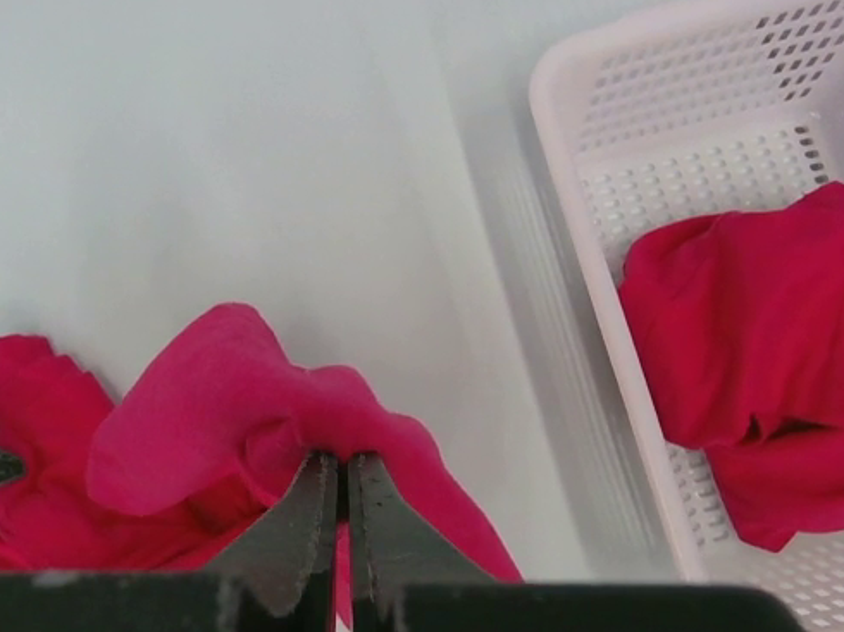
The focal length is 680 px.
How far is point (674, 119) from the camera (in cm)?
44.0
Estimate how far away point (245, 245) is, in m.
0.472
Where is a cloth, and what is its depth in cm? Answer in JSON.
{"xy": [758, 312], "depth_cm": 35.1}
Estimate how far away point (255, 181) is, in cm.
47.9
